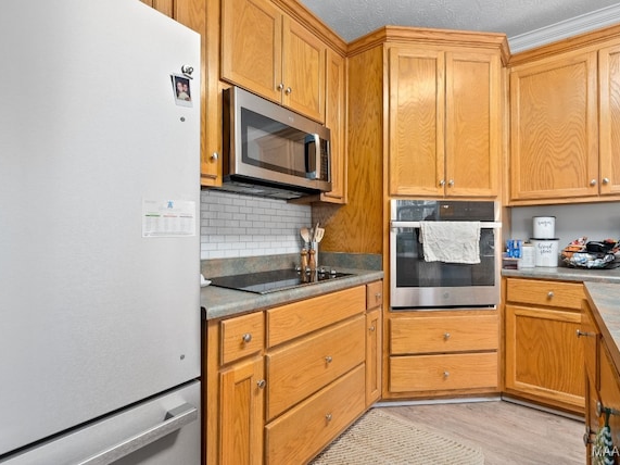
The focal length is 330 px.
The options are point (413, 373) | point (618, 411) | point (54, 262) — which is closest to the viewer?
point (618, 411)

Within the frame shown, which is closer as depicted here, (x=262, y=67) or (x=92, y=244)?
(x=92, y=244)

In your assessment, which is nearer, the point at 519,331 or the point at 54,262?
the point at 54,262

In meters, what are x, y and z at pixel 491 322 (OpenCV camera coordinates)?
(1.21, 0.60, 2.15)

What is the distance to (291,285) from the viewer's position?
1521 mm

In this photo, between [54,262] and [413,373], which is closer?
[54,262]

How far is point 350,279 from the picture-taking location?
179cm

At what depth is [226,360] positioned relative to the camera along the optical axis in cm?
114

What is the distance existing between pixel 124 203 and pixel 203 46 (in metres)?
0.91

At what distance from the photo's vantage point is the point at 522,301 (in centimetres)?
211

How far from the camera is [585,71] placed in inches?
84.4

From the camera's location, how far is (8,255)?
67cm

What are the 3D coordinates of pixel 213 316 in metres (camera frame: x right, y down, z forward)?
(-0.32, 0.28, 1.09)

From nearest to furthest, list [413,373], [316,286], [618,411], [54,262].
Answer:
[618,411]
[54,262]
[316,286]
[413,373]

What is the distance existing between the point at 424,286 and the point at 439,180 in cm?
70

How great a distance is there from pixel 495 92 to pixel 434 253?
1160 mm

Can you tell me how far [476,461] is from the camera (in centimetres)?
161

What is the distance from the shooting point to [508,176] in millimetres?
2364

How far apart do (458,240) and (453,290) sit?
1.11 ft

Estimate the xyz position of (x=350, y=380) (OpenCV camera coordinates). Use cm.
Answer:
(23, 83, 182)

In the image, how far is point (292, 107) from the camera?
1.86 m

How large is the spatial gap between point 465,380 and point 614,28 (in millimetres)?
2456

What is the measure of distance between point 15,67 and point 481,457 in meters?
2.29
